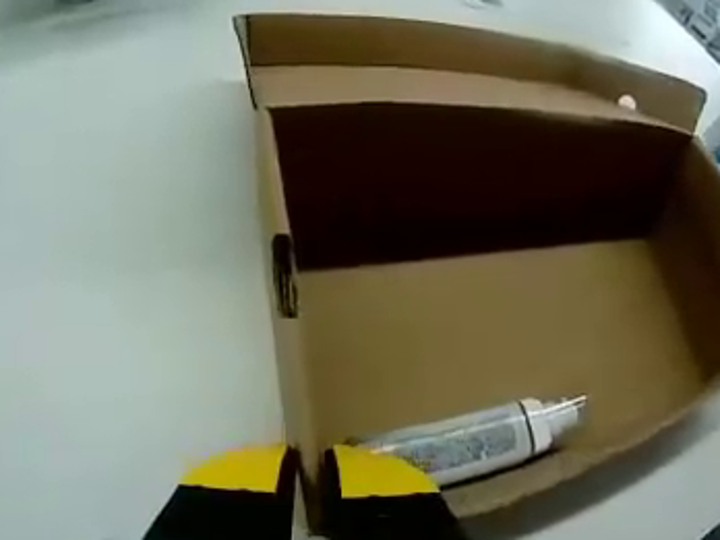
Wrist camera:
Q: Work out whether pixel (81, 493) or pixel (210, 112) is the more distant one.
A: pixel (210, 112)
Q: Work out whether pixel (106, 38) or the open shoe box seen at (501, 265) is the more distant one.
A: pixel (106, 38)
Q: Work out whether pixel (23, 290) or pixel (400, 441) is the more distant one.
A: pixel (23, 290)
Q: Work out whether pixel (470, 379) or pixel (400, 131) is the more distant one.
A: pixel (470, 379)
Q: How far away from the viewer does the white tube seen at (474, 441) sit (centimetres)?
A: 17.0 cm
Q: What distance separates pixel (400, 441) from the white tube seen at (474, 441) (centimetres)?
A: 3.2 cm
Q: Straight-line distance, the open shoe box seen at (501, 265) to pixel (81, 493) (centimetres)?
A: 25.8 cm
